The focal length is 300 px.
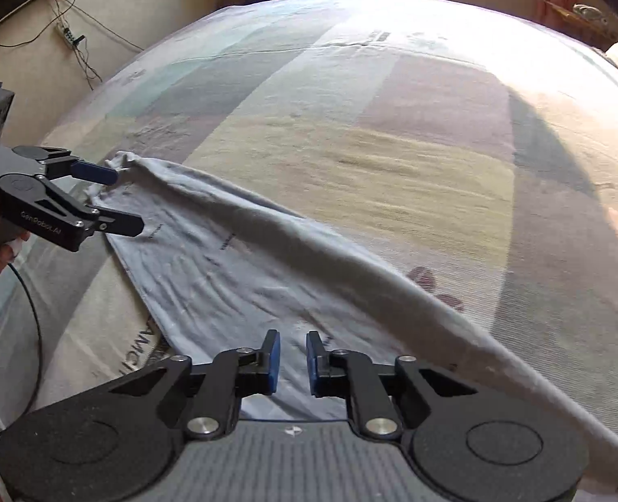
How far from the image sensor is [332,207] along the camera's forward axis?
0.840 ft

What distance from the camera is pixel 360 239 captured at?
0.766 ft

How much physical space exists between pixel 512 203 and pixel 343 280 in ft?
0.559

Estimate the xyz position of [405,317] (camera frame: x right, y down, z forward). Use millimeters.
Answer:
(65, 44, 193)

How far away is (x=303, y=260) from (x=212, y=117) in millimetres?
277

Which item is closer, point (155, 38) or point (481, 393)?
point (481, 393)

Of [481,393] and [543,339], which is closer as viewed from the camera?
[481,393]

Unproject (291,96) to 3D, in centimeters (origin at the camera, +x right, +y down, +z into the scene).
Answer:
(-2.1, -20.8, 36.9)

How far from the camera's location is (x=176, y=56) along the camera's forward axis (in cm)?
65.8

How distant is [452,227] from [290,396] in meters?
0.176

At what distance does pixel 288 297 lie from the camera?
0.219 m

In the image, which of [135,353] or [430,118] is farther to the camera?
[430,118]

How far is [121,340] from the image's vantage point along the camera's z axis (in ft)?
0.724

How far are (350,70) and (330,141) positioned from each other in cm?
18.0

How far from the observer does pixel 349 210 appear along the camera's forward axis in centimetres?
25.1

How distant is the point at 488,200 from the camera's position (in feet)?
0.753

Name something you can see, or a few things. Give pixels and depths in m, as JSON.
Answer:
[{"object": "garment", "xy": [262, 264], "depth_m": 0.238}]

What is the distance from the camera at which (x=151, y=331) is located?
8.75 inches
